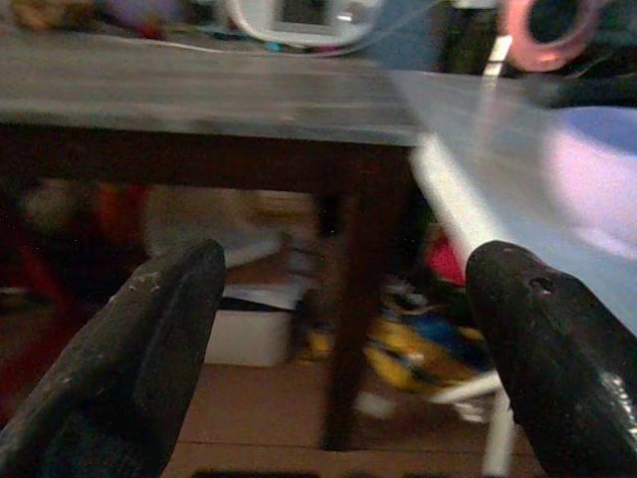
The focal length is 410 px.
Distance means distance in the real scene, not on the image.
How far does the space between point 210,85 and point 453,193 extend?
328 mm

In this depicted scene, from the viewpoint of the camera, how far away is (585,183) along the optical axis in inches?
9.00

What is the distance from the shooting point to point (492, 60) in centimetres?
69.3

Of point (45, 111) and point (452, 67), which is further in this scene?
point (452, 67)

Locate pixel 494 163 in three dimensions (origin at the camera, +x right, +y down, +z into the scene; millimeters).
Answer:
(149, -66, 353)

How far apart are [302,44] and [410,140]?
38.4 centimetres

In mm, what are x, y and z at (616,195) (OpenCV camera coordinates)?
(157, -23, 216)

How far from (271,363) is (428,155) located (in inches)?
27.51

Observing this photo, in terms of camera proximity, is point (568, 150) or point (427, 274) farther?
point (427, 274)

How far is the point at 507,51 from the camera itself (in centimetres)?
65.2

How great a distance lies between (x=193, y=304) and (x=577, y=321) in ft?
0.220

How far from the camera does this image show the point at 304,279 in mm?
868

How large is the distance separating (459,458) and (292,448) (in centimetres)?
34.5

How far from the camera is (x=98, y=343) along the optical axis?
61 millimetres

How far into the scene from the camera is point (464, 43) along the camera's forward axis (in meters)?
0.862

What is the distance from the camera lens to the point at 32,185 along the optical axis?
923mm

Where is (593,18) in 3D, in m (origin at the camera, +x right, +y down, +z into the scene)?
(0.399, -0.325, 0.598)

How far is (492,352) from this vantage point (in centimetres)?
8.7

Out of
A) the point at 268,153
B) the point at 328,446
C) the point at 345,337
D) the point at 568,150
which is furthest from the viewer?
the point at 328,446

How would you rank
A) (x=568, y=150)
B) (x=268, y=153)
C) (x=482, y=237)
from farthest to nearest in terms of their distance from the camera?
(x=268, y=153), (x=482, y=237), (x=568, y=150)

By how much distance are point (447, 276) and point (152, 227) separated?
665mm

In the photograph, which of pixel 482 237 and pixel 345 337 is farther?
pixel 345 337

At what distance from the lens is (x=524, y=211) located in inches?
10.99
